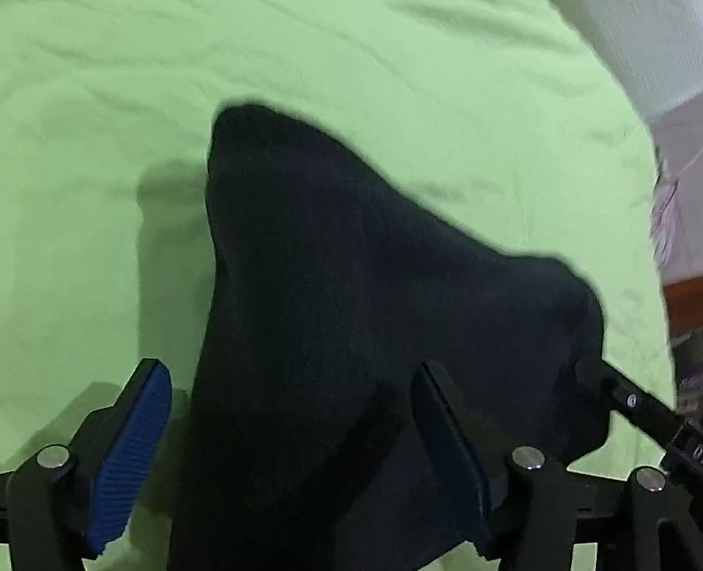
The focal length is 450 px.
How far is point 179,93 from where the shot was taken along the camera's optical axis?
0.16 m

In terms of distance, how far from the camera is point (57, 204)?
0.13 m

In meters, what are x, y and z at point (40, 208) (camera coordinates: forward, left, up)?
(0.123, 0.102, 0.024)

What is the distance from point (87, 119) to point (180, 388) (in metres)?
0.10

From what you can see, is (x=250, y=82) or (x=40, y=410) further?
(x=250, y=82)

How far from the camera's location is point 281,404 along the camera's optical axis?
0.12m

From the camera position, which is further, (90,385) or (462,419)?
(90,385)

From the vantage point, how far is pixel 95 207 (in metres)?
0.14

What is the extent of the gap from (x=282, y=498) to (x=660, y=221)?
1674mm

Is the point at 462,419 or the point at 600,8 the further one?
the point at 600,8

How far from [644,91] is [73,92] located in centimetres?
102.1

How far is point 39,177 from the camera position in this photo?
0.12 meters

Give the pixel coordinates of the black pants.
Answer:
(344, 344)

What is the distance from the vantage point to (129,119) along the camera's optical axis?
0.484ft

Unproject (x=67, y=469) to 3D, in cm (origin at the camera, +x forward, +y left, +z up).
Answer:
(6.3, 4.8, -3.4)

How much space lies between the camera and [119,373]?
5.36 inches

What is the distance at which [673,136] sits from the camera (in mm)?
1378

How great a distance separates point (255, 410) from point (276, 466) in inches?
0.66
